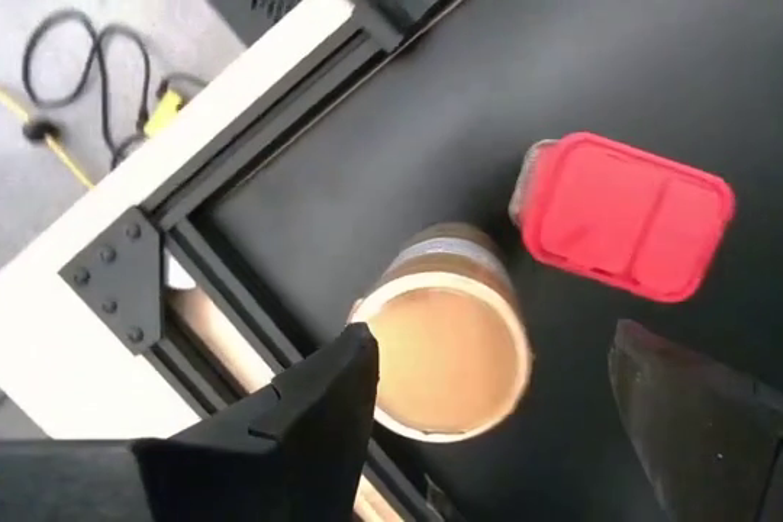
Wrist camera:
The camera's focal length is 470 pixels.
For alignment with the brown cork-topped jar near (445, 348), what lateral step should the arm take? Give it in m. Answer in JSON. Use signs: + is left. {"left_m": 0.011}
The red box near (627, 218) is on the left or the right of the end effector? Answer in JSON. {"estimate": "right"}
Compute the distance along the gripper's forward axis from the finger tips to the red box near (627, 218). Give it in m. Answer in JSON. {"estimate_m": 0.071}
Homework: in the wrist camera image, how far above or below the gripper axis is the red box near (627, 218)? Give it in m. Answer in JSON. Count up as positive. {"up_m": 0.013}
